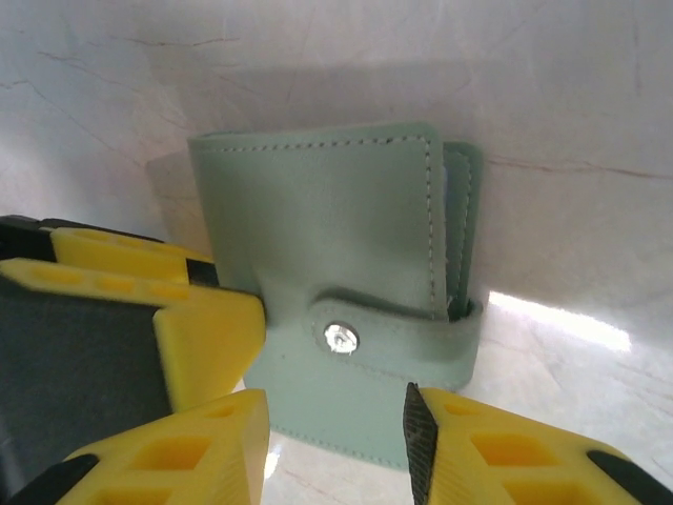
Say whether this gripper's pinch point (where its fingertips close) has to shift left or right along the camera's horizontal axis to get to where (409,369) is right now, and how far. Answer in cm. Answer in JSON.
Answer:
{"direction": "right", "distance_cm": 1.9}

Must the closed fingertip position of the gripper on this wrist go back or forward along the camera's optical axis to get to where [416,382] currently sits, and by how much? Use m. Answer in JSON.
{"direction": "forward", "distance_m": 0.020}

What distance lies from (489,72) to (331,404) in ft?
0.337

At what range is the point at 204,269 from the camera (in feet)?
0.464

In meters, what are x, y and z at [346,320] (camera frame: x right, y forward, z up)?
(0.004, 0.109, -0.018)

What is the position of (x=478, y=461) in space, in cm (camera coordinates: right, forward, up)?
(2.2, 6.0, -3.0)

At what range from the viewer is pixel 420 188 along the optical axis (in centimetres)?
8.7

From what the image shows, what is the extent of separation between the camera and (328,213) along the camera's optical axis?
0.097 metres

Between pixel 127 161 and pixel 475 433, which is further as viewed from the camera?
pixel 127 161

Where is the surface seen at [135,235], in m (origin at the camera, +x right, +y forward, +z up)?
(-0.074, 0.155, 0.007)

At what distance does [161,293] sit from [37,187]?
0.128 meters

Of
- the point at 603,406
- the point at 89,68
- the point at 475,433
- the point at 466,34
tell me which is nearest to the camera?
the point at 475,433

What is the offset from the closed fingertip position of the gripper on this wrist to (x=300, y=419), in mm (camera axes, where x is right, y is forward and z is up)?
(-12, 47, -21)

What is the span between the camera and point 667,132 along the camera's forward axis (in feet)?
0.265

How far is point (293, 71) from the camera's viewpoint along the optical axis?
0.109 m

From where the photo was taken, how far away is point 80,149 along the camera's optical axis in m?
0.161

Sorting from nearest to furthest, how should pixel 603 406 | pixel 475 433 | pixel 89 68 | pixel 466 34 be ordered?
pixel 475 433, pixel 466 34, pixel 603 406, pixel 89 68

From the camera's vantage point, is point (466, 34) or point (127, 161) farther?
point (127, 161)

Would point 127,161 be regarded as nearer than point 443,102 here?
No

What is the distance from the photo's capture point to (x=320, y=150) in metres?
0.091

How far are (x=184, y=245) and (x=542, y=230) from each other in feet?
0.398

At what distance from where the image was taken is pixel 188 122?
0.431 ft

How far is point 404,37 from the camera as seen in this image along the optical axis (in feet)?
0.309

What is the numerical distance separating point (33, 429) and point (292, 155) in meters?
0.079

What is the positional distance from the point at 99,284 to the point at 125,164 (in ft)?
0.246

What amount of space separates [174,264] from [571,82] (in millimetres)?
121

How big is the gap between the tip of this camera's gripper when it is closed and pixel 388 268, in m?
0.034
